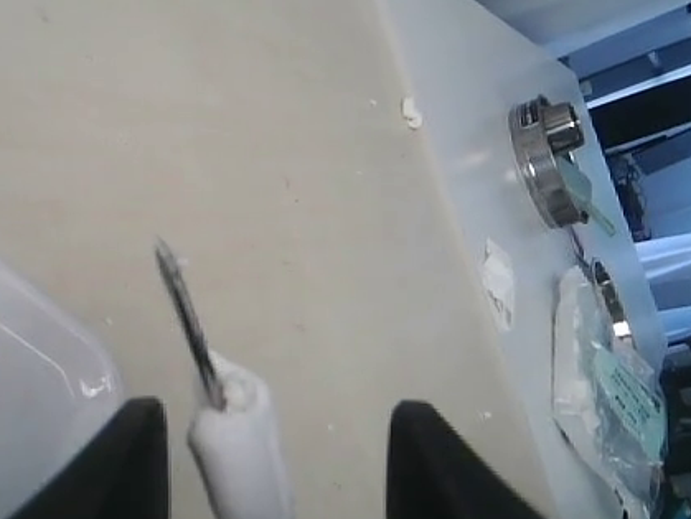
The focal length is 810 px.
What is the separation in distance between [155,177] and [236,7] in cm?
19.6

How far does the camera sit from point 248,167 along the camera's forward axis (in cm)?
49.2

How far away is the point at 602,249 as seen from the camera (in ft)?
5.290

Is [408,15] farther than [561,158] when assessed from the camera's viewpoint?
No

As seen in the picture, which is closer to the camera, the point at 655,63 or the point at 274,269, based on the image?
the point at 274,269

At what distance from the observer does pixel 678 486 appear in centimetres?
137.2

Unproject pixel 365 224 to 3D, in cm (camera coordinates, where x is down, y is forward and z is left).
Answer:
(-2.7, 62.9, -1.5)

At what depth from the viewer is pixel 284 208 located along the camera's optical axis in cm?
51.9

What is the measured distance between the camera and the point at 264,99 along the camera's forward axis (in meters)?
0.542

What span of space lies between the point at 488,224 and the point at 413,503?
0.853 meters

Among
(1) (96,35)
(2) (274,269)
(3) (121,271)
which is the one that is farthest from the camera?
(2) (274,269)

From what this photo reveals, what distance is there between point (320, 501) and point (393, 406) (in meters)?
0.135

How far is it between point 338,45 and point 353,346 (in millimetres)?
293

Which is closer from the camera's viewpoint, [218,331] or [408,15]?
[218,331]

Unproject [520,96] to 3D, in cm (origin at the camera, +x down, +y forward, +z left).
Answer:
(-27.4, 139.2, -29.1)

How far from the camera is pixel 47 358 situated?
0.300 m

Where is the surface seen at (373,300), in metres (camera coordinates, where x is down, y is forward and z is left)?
(0.030, 0.596, -0.020)

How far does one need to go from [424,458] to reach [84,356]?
241mm

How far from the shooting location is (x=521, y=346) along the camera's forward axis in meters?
0.894

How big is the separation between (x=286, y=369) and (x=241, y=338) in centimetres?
4.3

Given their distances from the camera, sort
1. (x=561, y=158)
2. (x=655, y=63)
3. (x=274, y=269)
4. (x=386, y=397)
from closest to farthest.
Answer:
(x=274, y=269) → (x=386, y=397) → (x=561, y=158) → (x=655, y=63)

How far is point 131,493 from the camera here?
92 millimetres

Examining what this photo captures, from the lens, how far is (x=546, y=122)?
1183 millimetres
